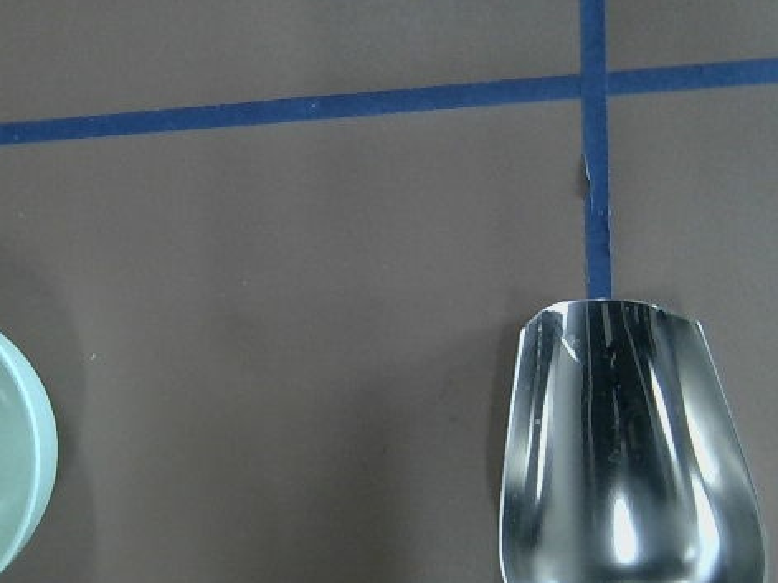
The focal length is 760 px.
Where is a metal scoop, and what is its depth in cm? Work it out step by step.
Location: (628, 496)
Edges: (501, 537), (763, 537)
Apparent size = 763 − 501 = 262 px
True size ≈ 9.8 cm
Depth = focal length × true size ÷ apparent size = 760 × 9.8 ÷ 262 = 28.4 cm
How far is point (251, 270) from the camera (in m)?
0.340
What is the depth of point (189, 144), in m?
0.342
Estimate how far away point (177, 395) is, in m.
0.347
